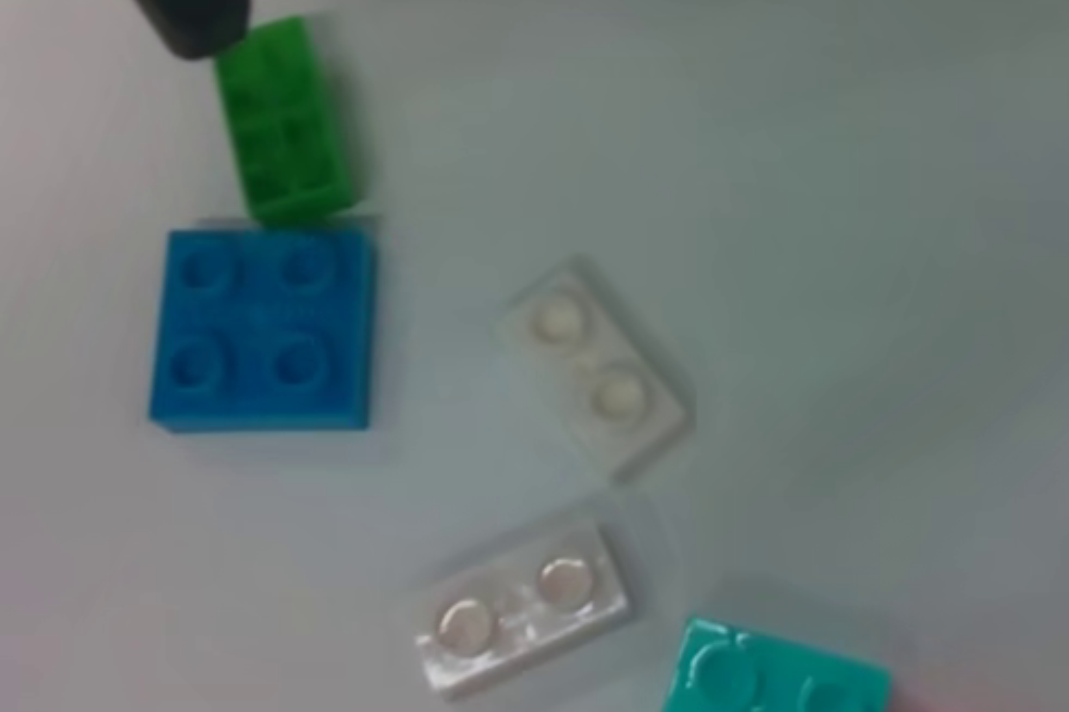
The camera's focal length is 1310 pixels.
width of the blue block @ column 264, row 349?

About 1.2 inches.

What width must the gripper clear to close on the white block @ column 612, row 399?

0.6 inches wide.

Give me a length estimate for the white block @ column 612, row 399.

It comes to about 1.3 inches.

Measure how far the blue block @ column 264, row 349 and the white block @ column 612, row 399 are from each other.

My estimate is 2.1 inches.

